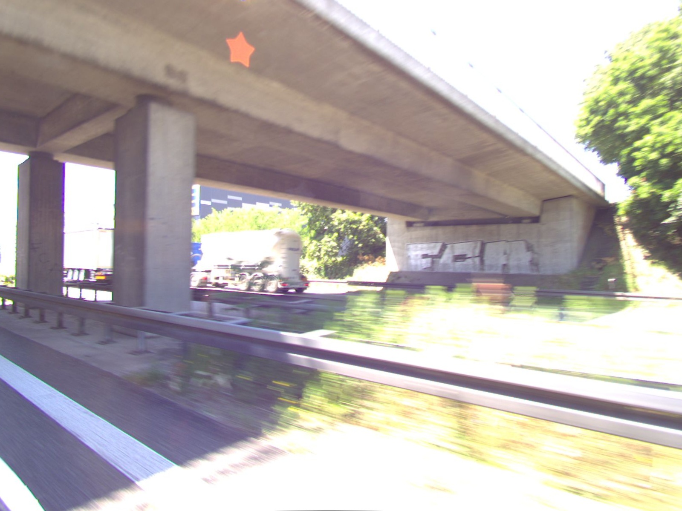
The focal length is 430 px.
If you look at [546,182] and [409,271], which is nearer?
[546,182]

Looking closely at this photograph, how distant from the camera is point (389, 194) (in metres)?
25.9

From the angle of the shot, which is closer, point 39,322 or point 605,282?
point 39,322

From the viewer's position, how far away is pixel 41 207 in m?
13.3

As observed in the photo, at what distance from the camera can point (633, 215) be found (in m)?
24.8

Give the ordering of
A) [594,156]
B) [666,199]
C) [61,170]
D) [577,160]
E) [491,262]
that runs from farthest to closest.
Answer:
[594,156]
[491,262]
[577,160]
[666,199]
[61,170]

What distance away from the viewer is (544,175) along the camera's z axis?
20835 mm

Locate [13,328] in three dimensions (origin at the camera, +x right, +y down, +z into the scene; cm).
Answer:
(-740, 161, 944)

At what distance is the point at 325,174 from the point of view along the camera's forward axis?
20.7 metres

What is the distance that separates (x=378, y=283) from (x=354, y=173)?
845cm

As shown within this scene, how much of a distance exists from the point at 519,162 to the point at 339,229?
20451mm

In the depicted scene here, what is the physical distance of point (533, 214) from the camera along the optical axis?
26.4m

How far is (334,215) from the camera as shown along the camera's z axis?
3729cm

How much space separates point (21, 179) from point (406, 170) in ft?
41.9

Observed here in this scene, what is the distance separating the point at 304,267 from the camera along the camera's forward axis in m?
23.3

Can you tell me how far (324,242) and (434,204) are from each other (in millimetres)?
9690

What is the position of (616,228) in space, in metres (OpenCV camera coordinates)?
(18.15, -1.73, 28.41)

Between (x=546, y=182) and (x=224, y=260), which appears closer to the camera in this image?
(x=224, y=260)

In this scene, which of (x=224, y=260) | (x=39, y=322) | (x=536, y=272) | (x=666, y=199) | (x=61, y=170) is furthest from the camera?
(x=536, y=272)

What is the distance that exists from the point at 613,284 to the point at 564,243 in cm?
768

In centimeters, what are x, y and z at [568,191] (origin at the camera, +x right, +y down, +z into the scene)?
(1312, -359, 2485)

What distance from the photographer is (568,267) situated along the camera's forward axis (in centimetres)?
2589

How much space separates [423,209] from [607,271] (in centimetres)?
1246
